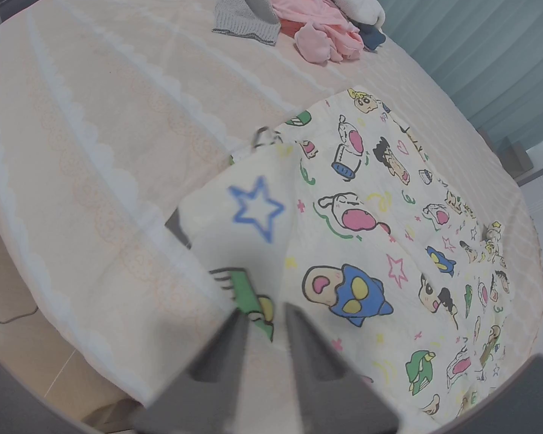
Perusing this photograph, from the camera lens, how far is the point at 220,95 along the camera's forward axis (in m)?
0.15

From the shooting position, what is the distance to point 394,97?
0.30m

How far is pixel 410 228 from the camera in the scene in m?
0.17

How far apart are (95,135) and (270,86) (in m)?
0.16

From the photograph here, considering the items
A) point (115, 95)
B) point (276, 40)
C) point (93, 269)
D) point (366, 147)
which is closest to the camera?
point (93, 269)

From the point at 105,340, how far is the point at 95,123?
14.4 centimetres

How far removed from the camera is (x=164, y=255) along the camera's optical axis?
0.10m

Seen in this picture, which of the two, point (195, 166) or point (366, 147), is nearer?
point (195, 166)

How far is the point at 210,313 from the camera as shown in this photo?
98mm

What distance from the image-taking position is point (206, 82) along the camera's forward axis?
0.486 ft

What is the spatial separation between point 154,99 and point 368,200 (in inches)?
7.67

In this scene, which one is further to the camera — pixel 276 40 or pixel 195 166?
pixel 276 40

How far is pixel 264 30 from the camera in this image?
0.21m

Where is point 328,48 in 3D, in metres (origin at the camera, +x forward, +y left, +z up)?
(0.217, -0.084, 0.241)

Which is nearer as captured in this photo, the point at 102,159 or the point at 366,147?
the point at 102,159

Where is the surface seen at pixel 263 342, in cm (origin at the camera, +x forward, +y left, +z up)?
(10.1, 0.4, -7.2)

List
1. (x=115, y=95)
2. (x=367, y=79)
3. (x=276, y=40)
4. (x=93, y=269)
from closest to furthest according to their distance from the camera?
(x=93, y=269) < (x=115, y=95) < (x=276, y=40) < (x=367, y=79)

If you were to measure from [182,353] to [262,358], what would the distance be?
1.74 inches

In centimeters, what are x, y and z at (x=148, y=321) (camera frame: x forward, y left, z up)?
(8.6, 6.5, -5.6)

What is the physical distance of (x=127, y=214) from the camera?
3.81 inches

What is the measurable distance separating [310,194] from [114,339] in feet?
0.49

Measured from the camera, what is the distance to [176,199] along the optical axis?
109 millimetres

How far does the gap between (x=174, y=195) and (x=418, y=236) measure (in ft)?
0.70
